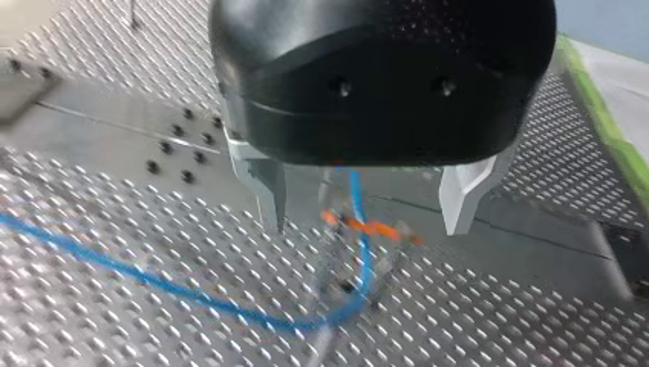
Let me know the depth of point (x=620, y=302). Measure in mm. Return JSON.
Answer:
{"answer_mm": 429}
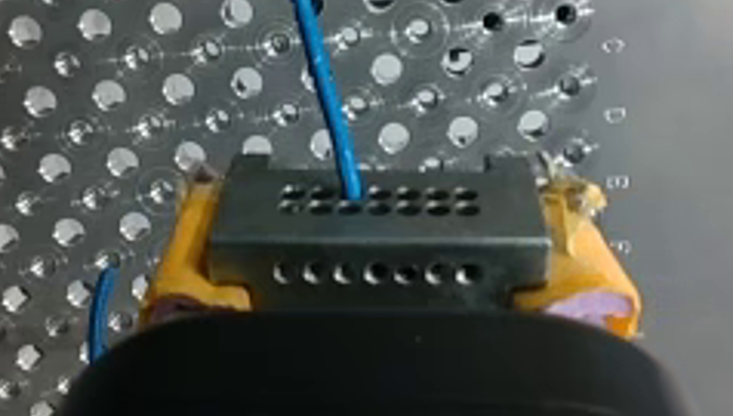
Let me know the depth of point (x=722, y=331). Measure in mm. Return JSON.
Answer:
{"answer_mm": 302}
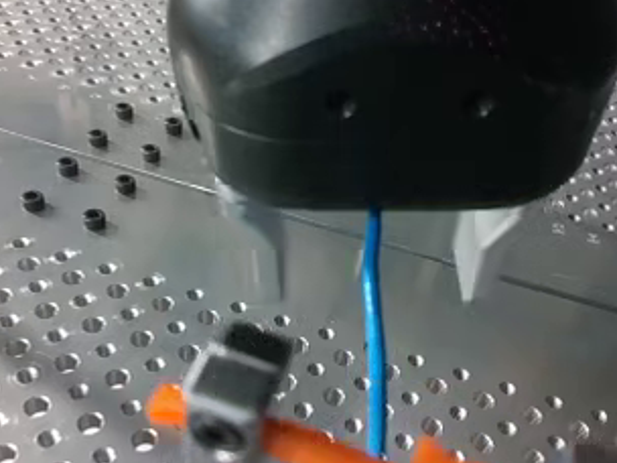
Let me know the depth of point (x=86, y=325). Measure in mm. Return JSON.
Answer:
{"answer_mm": 252}
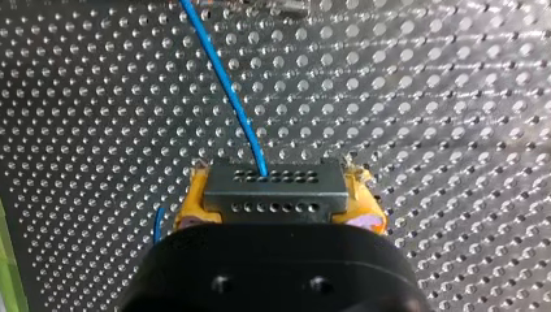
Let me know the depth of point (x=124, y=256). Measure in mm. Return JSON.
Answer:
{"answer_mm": 438}
